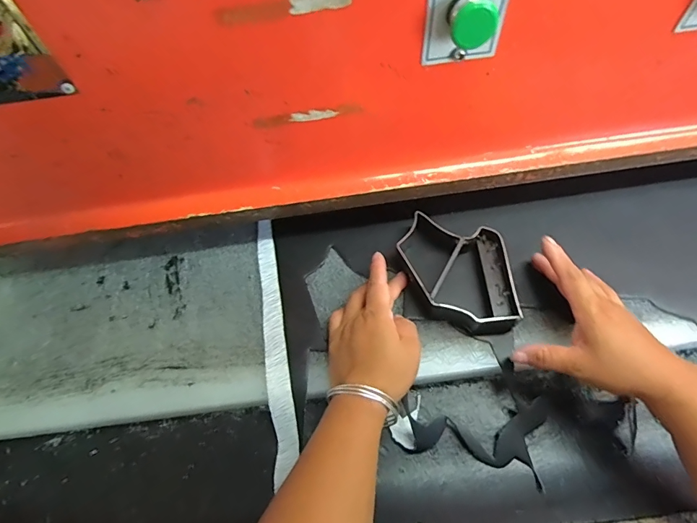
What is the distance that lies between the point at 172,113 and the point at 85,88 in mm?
60

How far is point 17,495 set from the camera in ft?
1.295

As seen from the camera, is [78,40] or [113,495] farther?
[113,495]

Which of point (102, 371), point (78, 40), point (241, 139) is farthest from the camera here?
point (102, 371)

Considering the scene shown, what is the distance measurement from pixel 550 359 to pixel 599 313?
2.27 inches

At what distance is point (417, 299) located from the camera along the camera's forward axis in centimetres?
44.3

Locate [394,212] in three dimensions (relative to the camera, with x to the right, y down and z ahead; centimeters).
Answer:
(5.6, -5.9, 49.8)

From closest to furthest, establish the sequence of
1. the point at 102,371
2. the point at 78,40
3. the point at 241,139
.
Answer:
the point at 78,40 < the point at 241,139 < the point at 102,371

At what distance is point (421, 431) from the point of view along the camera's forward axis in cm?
39.5

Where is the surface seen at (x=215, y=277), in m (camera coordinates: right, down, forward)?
(-0.151, 0.018, 0.472)

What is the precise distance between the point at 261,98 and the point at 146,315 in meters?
0.265

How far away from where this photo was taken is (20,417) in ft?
1.380

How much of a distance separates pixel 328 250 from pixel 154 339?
0.687ft

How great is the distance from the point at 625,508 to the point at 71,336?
56.4 cm

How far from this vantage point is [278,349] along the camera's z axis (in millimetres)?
424

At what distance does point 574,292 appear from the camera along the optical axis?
368mm

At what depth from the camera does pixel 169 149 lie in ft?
1.237

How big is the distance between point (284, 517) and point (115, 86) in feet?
1.071

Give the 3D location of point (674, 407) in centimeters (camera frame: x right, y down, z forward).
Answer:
(25.5, 11.4, 31.5)

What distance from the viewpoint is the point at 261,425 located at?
1.383ft

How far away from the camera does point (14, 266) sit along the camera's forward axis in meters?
0.487
